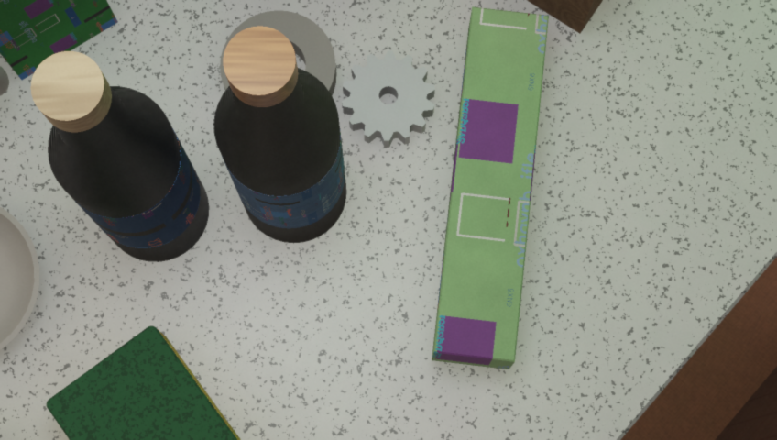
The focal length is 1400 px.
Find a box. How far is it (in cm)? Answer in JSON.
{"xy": [491, 190], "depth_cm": 76.3}
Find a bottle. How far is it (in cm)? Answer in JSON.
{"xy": [279, 138], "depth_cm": 63.0}
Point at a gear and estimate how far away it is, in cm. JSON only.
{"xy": [395, 84], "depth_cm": 80.1}
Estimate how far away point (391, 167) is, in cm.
80.5
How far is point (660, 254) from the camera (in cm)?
79.5
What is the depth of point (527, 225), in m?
0.759
